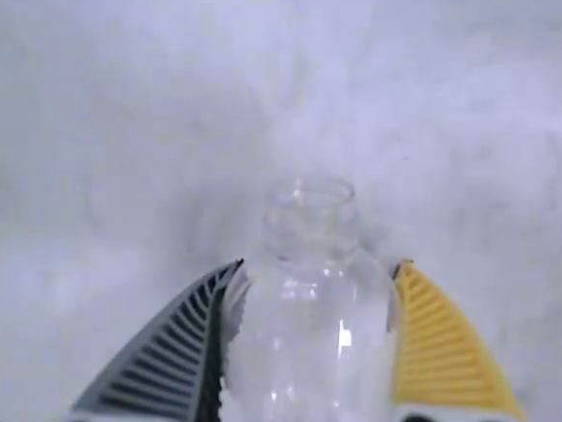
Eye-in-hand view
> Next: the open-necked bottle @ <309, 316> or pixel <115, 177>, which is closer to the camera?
the open-necked bottle @ <309, 316>
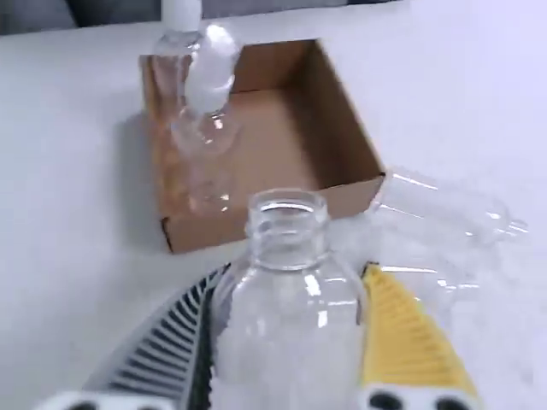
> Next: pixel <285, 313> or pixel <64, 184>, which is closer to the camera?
pixel <285, 313>
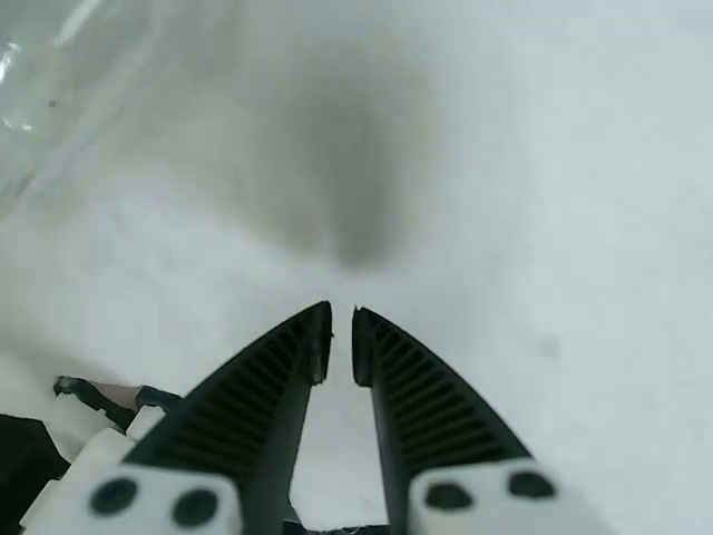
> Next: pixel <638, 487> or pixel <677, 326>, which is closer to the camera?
pixel <677, 326>
